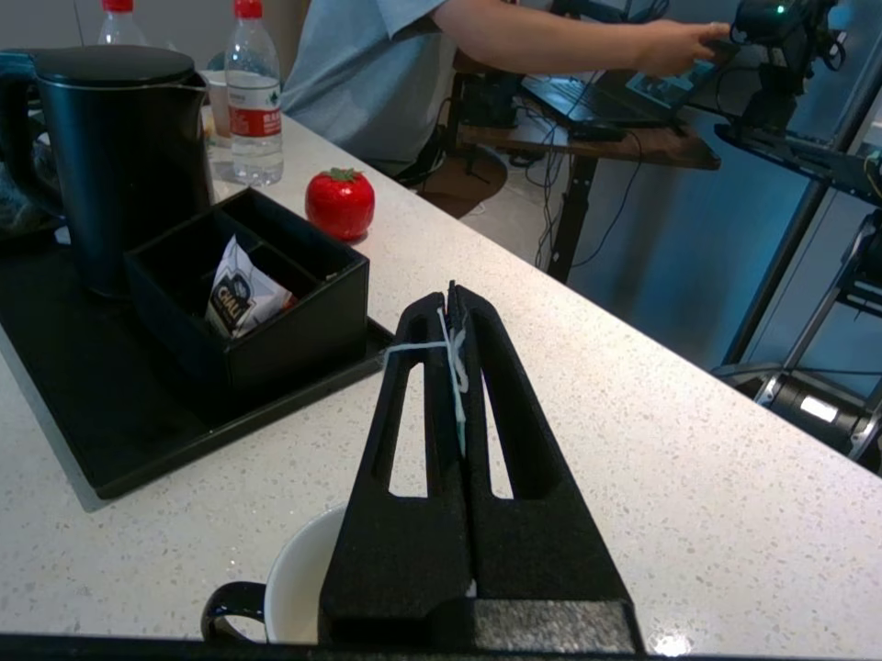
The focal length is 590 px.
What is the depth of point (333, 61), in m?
1.149
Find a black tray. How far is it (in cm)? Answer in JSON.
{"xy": [141, 420], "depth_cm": 40.3}
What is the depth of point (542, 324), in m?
0.535
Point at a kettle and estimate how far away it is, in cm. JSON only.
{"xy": [121, 93], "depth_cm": 42.8}
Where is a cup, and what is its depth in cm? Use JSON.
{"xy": [280, 602], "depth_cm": 21.3}
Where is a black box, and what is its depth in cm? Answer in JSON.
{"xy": [312, 336], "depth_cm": 42.0}
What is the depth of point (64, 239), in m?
0.565
